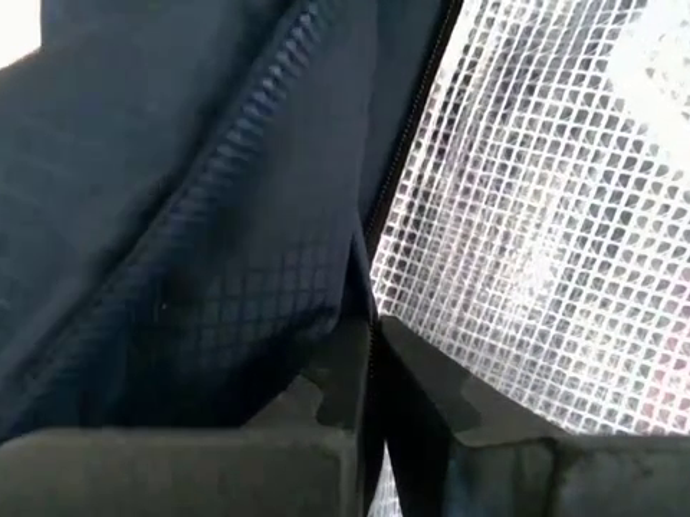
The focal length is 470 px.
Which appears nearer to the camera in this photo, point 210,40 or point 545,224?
point 210,40

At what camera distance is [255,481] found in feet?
0.113

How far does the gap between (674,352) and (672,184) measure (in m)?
0.044

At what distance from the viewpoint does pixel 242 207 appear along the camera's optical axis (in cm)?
9.2

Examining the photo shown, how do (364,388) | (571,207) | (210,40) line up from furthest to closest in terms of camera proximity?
1. (571,207)
2. (210,40)
3. (364,388)

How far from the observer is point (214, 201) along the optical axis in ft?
0.293

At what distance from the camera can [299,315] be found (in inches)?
4.06

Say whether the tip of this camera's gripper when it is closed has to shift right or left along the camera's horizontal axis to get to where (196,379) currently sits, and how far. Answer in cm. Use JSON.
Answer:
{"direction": "left", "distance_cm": 3.8}

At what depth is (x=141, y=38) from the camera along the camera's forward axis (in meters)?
0.096

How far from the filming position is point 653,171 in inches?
4.83

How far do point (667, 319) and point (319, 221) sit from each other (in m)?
0.096

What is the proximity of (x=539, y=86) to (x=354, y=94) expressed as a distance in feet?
0.172

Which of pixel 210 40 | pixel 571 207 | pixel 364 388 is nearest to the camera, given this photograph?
pixel 364 388

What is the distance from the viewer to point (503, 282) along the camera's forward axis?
125 mm

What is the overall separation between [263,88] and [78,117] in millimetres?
39

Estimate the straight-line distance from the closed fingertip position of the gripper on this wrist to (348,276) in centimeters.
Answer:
1.6

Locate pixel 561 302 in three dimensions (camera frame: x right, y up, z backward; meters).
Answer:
(0.057, -0.012, -0.124)

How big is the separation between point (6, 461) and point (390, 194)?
0.107m

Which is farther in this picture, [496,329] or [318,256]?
[496,329]

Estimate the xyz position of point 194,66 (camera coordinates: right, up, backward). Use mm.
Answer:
(-31, 40, -95)

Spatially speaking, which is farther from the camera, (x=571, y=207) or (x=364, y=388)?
(x=571, y=207)

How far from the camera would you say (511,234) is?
4.93 inches

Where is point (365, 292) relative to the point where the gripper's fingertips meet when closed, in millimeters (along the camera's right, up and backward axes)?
(-2, 11, -3)

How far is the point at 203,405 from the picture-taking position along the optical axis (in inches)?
3.77

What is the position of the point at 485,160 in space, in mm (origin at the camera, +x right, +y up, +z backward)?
(37, 26, -126)

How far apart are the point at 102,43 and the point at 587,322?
0.437 ft
